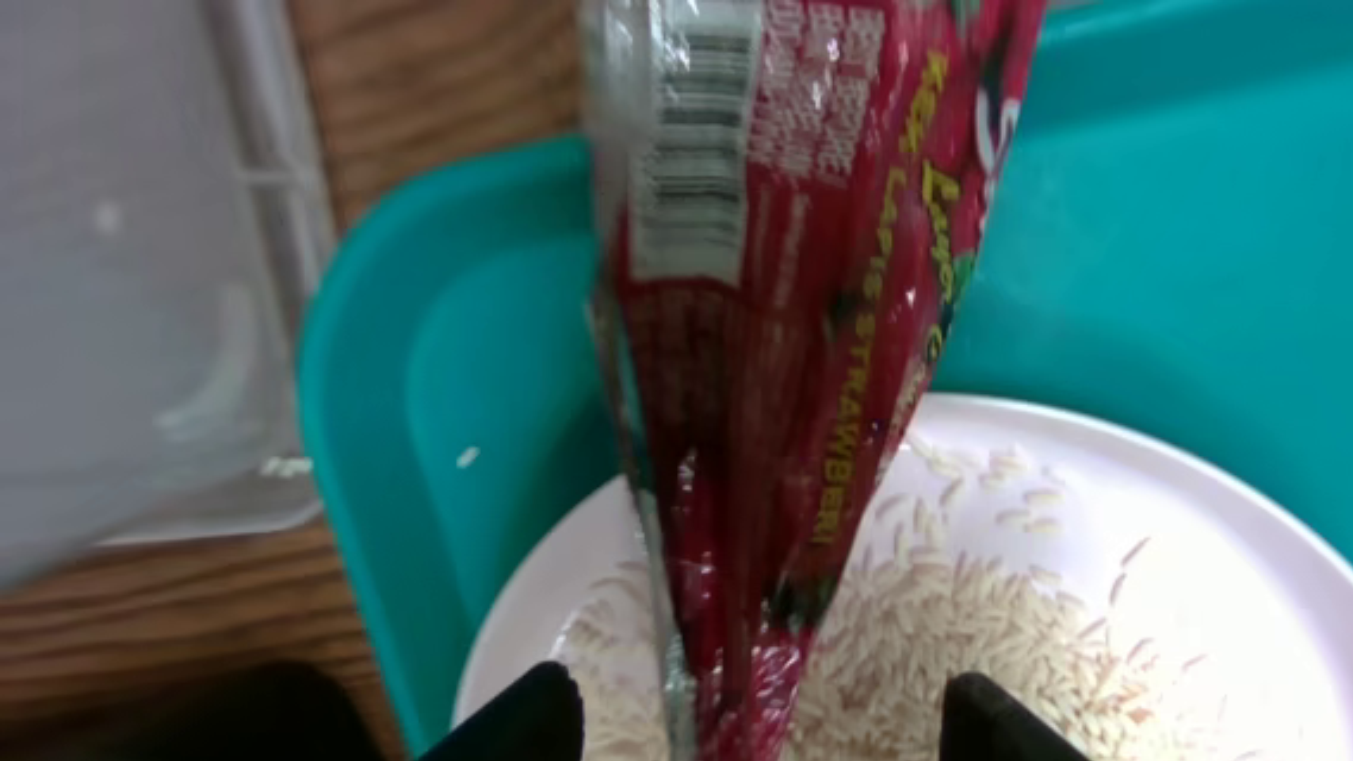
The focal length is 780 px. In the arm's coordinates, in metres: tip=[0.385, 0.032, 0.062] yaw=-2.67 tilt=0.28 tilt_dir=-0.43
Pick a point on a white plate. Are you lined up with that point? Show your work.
White plate: pixel (1254, 593)
Going straight down, the gripper lands at: (777, 633)
Error right in the image ≈ 0.076 m
Error up in the image ≈ -0.002 m
Image right, in the arm's axes = (cos(yaw), sin(yaw)) = (cos(-2.67), sin(-2.67)) = (-0.891, -0.454)
Image up, in the arm's axes = (-sin(yaw), cos(yaw)) = (0.454, -0.891)
Move = error right * image right + error up * image up = 0.076 * (-0.891, -0.454) + (-0.002) * (0.454, -0.891) = (-0.069, -0.033) m
Target = tip + move = (0.385, 0.032) + (-0.069, -0.033) = (0.316, -0.001) m
Distance to move = sqrt((-0.069)^2 + (-0.033)^2) = 0.076 m
Lined up (within 0.02 m)? 0.076 >= 0.02, so no
